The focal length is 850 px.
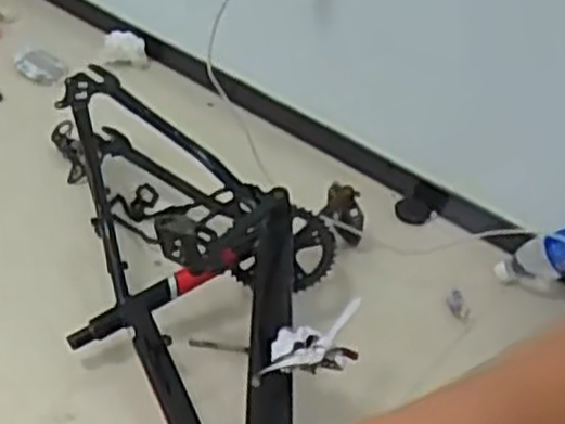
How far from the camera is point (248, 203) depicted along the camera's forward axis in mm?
1221

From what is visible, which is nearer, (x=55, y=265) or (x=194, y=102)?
(x=55, y=265)

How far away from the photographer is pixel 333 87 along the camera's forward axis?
1.507m

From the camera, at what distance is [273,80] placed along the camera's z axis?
4.822 feet

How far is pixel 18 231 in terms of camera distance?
4.274ft

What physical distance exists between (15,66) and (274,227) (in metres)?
0.692

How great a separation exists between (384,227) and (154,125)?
415 millimetres

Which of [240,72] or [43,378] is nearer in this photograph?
[43,378]

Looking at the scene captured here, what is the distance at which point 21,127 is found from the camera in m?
1.473

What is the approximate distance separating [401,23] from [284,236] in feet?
1.679

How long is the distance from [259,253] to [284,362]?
0.202 metres

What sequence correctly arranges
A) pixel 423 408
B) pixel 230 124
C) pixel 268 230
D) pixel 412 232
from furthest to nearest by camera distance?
pixel 230 124, pixel 412 232, pixel 268 230, pixel 423 408

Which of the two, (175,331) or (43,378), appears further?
(175,331)

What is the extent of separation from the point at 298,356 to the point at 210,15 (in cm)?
62.6

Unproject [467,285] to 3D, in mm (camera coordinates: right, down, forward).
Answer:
(271, 114, 1366)

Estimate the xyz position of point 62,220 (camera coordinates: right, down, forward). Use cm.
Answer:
(-35.5, 1.2, 135.3)

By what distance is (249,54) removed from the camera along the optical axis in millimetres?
1448

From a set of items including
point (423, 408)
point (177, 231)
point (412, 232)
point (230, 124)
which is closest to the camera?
point (423, 408)

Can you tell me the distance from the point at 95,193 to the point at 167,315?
0.231 m

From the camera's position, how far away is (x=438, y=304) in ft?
4.438

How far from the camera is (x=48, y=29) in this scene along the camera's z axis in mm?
1619

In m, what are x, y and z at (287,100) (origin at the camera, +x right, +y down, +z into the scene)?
(0.003, -0.183, 1.467)

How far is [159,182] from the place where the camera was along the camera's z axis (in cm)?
135.7
